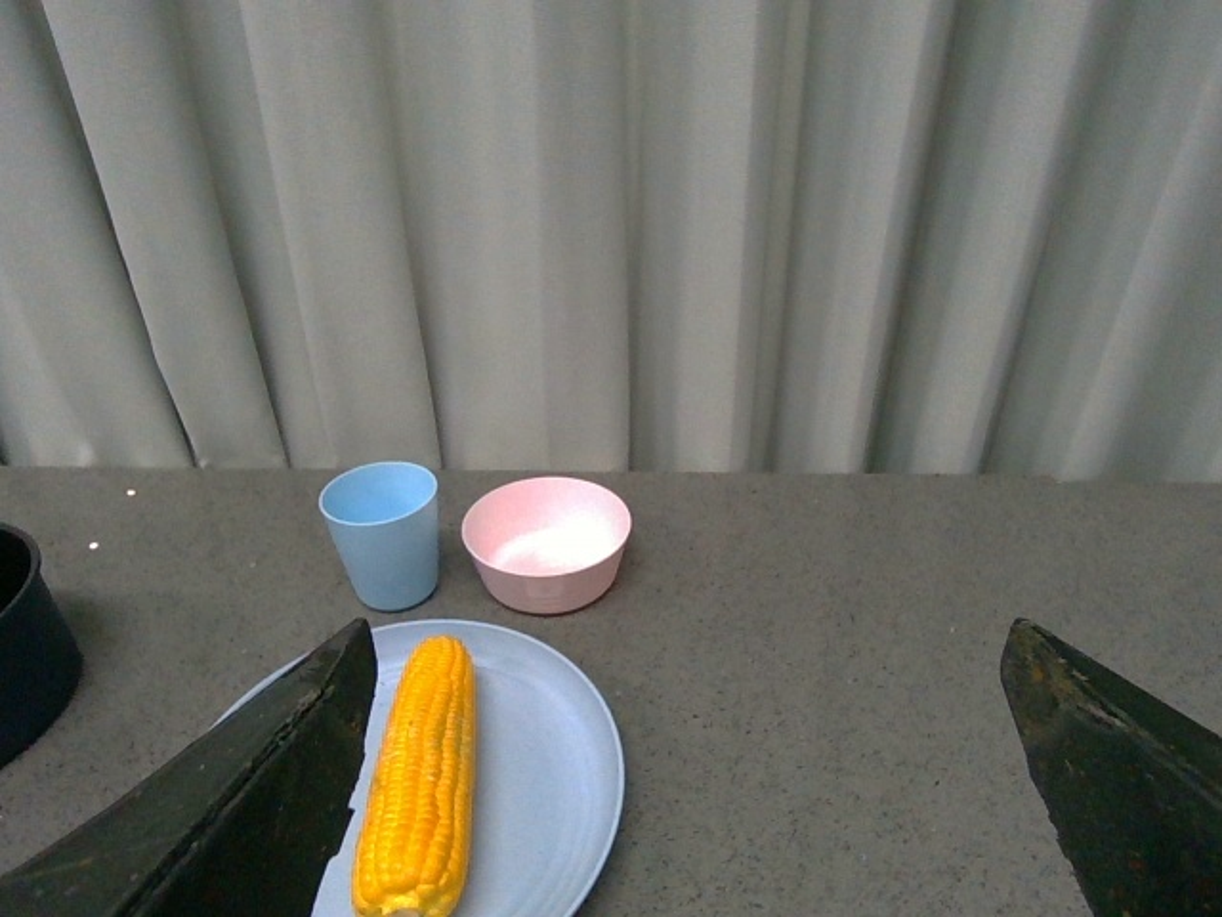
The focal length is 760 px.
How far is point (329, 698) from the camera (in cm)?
8.2
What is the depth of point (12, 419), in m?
0.693
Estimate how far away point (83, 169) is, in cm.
56.8
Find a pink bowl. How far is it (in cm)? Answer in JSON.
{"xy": [548, 545], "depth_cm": 58.6}
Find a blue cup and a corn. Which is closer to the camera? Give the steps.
Blue cup: pixel (379, 532), depth ≈ 48.1 cm
Corn: pixel (415, 774), depth ≈ 35.0 cm
Comparison: 35.0 < 48.1
Closer: corn
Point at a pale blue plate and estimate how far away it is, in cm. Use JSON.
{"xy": [552, 767], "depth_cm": 40.5}
